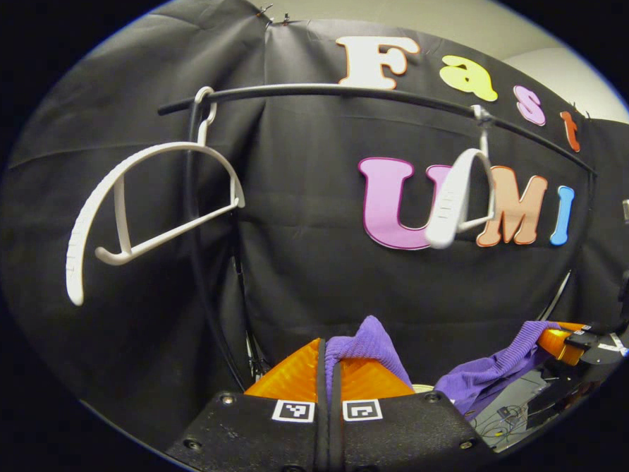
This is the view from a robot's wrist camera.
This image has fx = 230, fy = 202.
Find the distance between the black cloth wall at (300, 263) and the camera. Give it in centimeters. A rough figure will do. Approx. 61 cm
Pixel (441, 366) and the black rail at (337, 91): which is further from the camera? Pixel (441, 366)
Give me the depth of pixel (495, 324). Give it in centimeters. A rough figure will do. Approx. 60 cm
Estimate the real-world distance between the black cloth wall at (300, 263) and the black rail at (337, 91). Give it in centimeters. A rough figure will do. Approx. 49 cm
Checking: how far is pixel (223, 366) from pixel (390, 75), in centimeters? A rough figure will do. Approx. 111 cm
